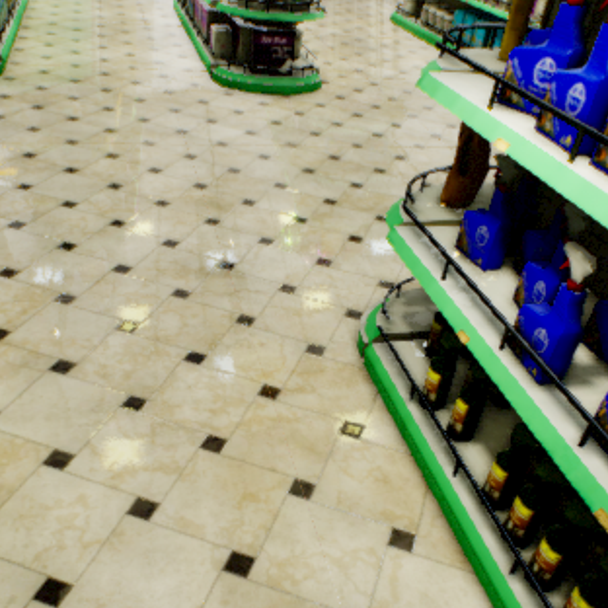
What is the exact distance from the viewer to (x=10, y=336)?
3.11 metres

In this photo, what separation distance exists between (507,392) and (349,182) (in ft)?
12.0

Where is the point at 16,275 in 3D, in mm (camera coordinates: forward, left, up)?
(3614, 1633, 131)

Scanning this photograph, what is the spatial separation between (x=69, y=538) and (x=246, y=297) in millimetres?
1850

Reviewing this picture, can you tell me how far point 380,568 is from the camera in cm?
212

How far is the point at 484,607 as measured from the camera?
2.02m

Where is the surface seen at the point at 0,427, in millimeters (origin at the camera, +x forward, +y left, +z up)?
(2550, 1275, -529)

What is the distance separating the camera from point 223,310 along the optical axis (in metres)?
3.51

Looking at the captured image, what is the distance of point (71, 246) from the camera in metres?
3.97

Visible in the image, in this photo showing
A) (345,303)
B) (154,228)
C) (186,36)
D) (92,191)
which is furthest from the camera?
(186,36)

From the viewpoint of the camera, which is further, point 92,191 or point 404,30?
point 404,30

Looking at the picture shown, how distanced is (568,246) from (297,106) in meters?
5.63

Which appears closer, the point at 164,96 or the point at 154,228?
the point at 154,228

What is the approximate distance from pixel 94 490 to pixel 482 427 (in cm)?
162

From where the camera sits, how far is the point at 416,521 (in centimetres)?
233

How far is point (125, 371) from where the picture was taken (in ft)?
9.72

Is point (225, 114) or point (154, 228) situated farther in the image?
point (225, 114)

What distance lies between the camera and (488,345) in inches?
81.8

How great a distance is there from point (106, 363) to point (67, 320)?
0.44 meters

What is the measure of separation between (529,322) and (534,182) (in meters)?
0.82

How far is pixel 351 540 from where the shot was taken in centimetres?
221

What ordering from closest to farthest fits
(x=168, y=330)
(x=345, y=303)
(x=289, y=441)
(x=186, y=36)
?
(x=289, y=441) < (x=168, y=330) < (x=345, y=303) < (x=186, y=36)

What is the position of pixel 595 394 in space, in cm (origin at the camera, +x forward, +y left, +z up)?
(190, -89, -29)
